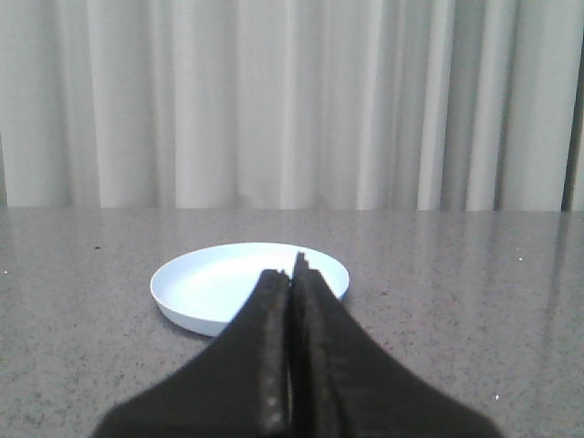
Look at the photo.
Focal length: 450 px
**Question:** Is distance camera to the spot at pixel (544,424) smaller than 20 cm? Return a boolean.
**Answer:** false

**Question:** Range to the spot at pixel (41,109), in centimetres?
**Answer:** It's about 72.8 cm away.

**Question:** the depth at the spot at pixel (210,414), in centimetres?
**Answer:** About 5.8 cm.

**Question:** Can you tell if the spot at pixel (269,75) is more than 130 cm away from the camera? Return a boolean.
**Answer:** false

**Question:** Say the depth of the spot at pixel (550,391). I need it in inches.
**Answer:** That's 11.3 in.

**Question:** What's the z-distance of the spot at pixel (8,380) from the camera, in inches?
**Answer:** Maybe 11.6 in.

